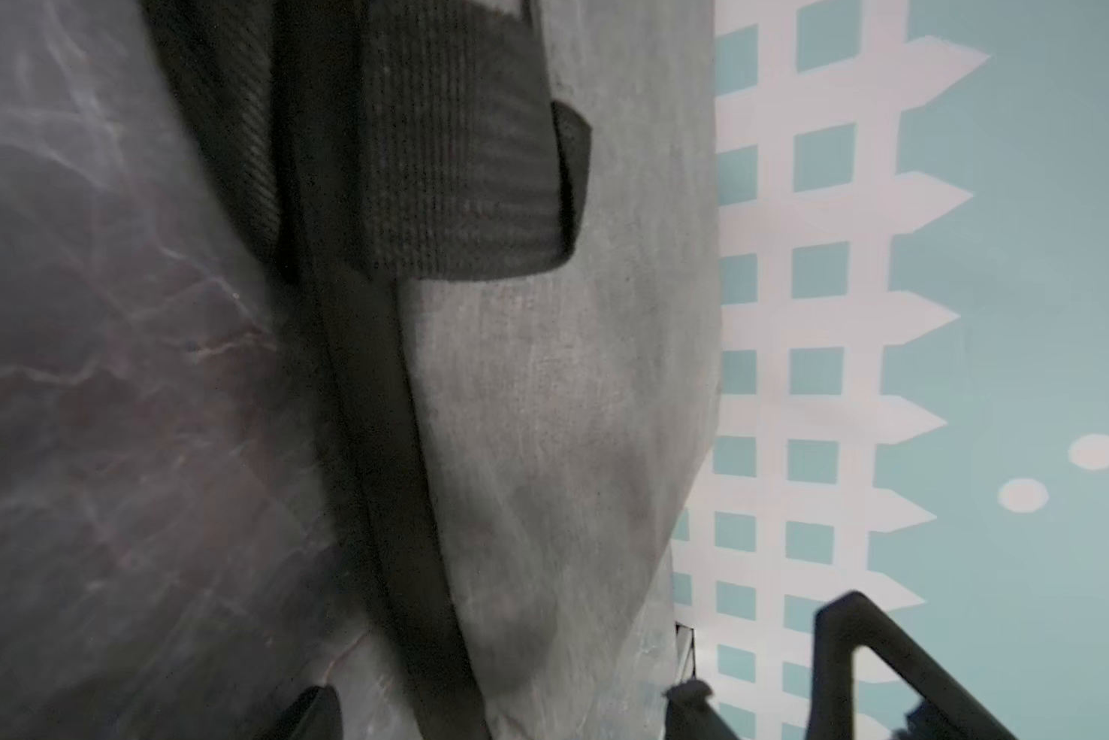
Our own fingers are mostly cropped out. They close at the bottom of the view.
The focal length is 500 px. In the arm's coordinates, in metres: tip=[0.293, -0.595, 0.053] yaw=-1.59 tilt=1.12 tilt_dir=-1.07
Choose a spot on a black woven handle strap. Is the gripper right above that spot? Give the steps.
Black woven handle strap: pixel (474, 153)
Where the gripper would land: (458, 706)
Error right in the picture ≈ -0.012 m (measured parallel to the ground, though from here the point appears right of the landing spot)
Error up in the picture ≈ 0.094 m
Picture right, in the arm's axes = (cos(yaw), sin(yaw)) = (cos(-1.59), sin(-1.59)) = (-0.019, -1.000)
Picture up, in the arm's axes = (-sin(yaw), cos(yaw)) = (1.000, -0.019)
Move = error right · picture right + error up · picture up = -0.012 · (-0.019, -1.000) + 0.094 · (1.000, -0.019) = (0.094, 0.010) m
Target = tip + move = (0.293, -0.595) + (0.094, 0.010) = (0.387, -0.585) m
Length of the move = √(0.094² + 0.010²) = 0.095 m
Lined up (within 0.02 m)? 0.095 ≥ 0.02, so no
